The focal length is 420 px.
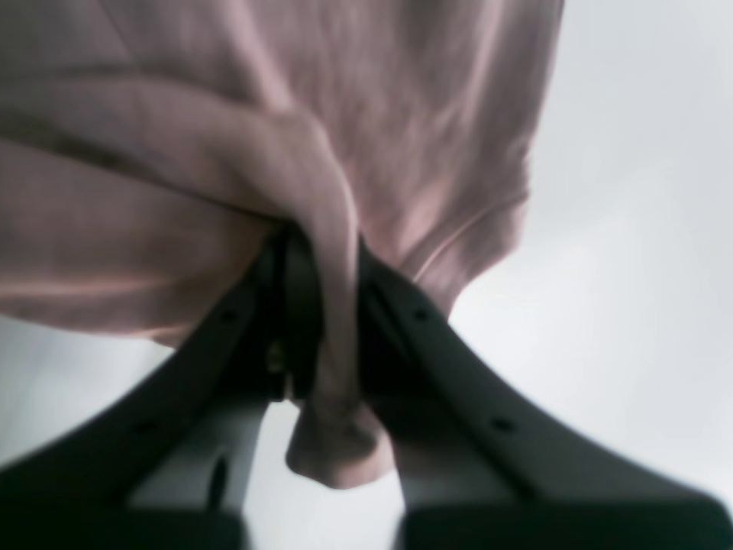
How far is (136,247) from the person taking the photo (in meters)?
0.126

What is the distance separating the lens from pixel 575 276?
0.195 m

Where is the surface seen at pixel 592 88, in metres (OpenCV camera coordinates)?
(0.090, -0.075, 0.177)

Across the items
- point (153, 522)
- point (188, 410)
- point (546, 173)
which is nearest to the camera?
point (153, 522)

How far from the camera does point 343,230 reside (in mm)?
103

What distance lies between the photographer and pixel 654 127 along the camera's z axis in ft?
0.610

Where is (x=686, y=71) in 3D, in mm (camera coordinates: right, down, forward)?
(130, -83, 182)

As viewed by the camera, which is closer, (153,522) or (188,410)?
(153,522)

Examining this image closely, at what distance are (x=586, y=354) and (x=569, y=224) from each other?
64 mm

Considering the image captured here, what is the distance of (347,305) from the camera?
3.79 inches

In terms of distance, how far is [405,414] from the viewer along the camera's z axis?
7.9cm

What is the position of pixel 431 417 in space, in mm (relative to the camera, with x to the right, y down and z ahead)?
(10, 23, 69)

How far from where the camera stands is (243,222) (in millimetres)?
126

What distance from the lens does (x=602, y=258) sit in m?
0.196

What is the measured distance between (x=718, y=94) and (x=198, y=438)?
0.774ft

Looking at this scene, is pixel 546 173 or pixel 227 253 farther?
pixel 546 173

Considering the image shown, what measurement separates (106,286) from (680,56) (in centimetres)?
23.7

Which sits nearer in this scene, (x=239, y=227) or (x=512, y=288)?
(x=239, y=227)

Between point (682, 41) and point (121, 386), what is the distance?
0.269m

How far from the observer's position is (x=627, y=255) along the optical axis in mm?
198

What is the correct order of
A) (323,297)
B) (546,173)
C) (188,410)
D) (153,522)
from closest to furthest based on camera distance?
(153,522)
(188,410)
(323,297)
(546,173)

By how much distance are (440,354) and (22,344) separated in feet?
0.558

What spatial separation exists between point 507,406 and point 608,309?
166 millimetres
